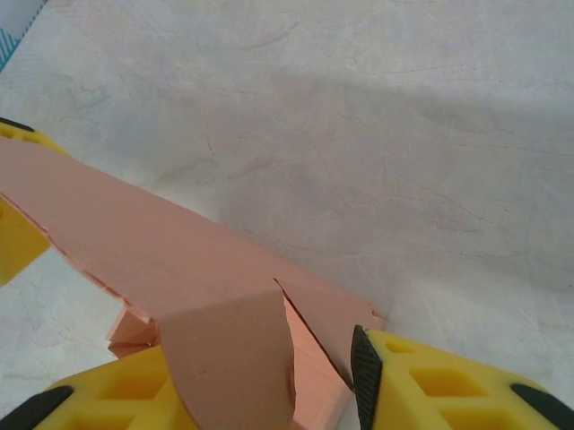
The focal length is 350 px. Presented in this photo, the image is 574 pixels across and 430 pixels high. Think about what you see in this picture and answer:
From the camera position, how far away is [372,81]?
10.48 inches

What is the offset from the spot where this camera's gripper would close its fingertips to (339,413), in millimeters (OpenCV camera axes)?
(31, 79, 109)

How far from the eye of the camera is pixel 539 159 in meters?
0.201

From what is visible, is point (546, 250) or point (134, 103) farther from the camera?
point (134, 103)

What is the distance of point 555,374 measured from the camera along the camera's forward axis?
168 mm

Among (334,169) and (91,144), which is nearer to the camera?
(334,169)

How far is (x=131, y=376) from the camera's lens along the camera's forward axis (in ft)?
0.227

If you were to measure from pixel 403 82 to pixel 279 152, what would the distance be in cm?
10.5

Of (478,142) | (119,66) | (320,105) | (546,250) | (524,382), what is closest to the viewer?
(524,382)

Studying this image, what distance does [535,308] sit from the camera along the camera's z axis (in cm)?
17.9

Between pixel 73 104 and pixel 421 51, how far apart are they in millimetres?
417

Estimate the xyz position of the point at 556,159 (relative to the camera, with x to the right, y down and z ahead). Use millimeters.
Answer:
(155, -32, 197)

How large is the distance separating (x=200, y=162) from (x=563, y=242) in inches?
10.45

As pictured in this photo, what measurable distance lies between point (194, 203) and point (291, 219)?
96 mm

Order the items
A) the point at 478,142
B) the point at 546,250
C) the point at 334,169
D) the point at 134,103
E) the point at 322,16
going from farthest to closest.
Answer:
the point at 134,103
the point at 322,16
the point at 334,169
the point at 478,142
the point at 546,250

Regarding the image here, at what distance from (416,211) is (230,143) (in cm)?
16.8

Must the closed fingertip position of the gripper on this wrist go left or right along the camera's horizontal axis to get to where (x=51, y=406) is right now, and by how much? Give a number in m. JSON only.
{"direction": "left", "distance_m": 0.040}

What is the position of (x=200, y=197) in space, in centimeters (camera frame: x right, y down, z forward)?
(-7.1, -1.6, 30.2)

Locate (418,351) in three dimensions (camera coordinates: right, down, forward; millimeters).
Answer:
(29, 29, 74)

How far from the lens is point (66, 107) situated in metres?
0.452

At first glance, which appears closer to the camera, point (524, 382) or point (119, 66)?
point (524, 382)

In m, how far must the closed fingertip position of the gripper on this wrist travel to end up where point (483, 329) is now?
0.143

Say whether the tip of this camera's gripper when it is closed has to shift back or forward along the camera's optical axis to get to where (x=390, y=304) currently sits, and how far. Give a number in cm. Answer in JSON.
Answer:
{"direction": "forward", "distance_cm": 11.7}

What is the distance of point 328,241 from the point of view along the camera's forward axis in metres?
0.240

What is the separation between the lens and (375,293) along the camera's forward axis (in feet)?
0.707

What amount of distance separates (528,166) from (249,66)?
0.242m

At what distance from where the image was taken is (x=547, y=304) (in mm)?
178
